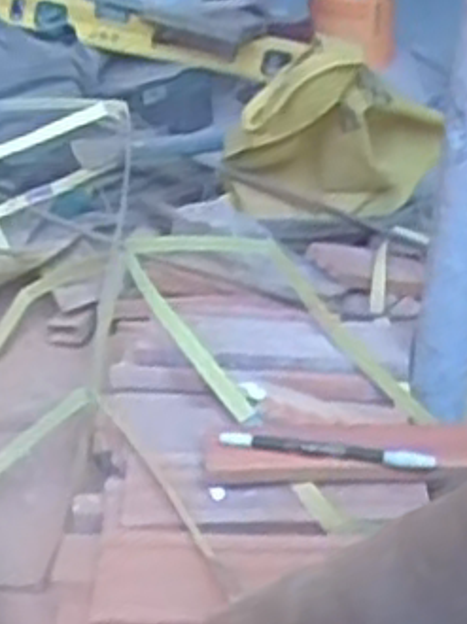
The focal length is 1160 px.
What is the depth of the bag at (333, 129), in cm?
116.4
